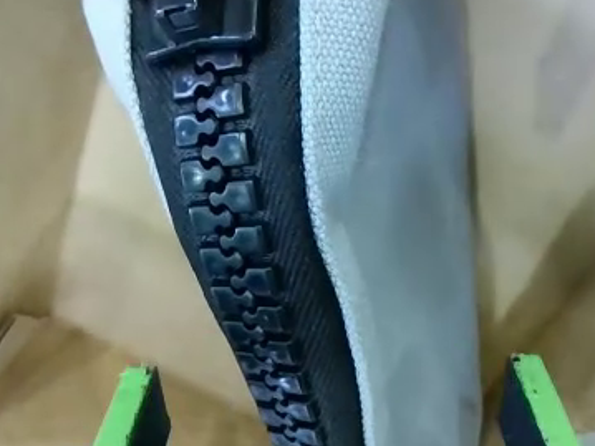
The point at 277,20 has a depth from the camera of 94 mm.
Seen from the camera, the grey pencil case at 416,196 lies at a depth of 130 mm.
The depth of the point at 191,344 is 247 mm.
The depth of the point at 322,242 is 102 mm.
